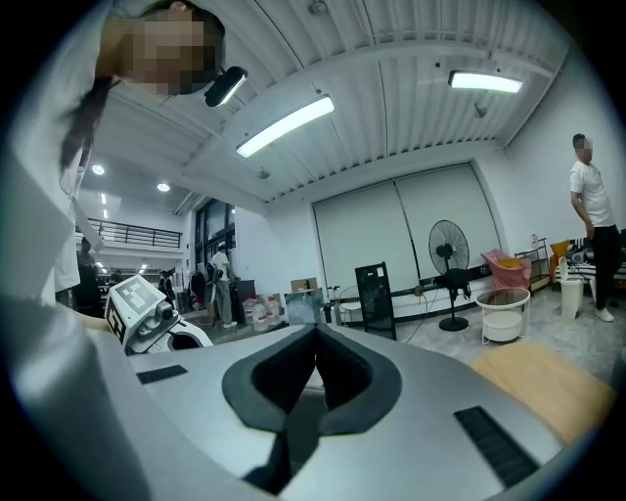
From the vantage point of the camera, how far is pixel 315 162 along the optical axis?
2.37 metres

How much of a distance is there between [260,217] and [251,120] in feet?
7.86

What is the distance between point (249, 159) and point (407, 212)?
2.86m

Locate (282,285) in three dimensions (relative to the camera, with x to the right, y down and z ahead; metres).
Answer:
(-0.761, 0.732, 3.128)

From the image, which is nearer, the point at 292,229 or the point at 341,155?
the point at 341,155

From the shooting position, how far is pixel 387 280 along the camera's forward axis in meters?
1.63

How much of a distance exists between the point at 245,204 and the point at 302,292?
2090 millimetres

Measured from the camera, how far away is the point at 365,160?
246.1 centimetres

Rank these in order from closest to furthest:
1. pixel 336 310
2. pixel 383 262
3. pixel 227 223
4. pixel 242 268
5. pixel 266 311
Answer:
1. pixel 383 262
2. pixel 336 310
3. pixel 266 311
4. pixel 242 268
5. pixel 227 223

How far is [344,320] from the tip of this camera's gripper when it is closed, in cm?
273.4

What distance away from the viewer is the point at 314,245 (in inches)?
114.41

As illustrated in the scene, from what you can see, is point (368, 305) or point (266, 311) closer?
point (368, 305)

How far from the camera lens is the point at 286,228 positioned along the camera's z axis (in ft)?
10.49

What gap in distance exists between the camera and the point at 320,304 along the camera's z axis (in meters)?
2.47

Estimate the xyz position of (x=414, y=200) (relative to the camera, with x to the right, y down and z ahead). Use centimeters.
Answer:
(182.4, -97.3, 237.4)

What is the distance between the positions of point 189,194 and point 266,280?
5206 millimetres

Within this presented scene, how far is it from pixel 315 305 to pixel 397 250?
1.75 metres

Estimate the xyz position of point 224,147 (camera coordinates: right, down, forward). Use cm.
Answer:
(-127.1, -144.2, 156.9)

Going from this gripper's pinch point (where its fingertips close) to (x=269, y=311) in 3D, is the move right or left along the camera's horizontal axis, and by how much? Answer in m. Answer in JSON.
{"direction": "left", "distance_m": 0.920}

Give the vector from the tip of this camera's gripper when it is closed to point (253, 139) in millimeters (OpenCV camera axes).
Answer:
(-679, -1279, 1188)

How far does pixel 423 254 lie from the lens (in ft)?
7.48

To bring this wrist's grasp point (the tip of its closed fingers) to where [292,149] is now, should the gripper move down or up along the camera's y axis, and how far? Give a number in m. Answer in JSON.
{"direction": "up", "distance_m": 1.630}

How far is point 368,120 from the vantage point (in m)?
1.57

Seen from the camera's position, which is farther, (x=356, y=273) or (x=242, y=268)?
(x=242, y=268)

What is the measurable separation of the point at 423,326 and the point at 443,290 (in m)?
0.80

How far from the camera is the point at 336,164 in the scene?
249.8 centimetres

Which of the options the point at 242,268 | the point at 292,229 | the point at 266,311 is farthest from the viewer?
the point at 242,268
